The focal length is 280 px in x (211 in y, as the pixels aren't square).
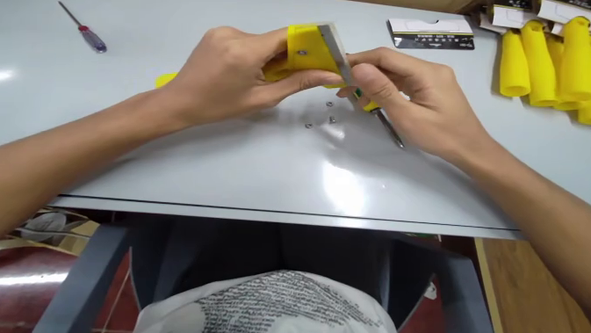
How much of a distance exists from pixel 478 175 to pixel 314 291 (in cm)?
33.7

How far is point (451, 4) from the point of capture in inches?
13.29

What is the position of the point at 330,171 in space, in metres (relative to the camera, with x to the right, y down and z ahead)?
(0.033, 0.003, 0.273)

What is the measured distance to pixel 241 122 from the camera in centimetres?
27.9

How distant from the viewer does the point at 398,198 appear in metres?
0.272

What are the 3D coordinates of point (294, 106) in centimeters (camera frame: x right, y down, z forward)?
(-0.1, -8.5, 28.5)

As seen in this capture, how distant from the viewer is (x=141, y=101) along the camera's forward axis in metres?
0.196

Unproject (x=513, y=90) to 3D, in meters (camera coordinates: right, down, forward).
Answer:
(0.249, -0.115, 0.295)

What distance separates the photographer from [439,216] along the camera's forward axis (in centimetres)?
27.3

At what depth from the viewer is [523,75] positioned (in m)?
0.298

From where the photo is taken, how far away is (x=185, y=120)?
0.641ft

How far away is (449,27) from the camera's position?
1.049 feet

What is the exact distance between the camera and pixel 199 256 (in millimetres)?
616

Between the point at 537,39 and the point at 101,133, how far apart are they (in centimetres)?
48.5
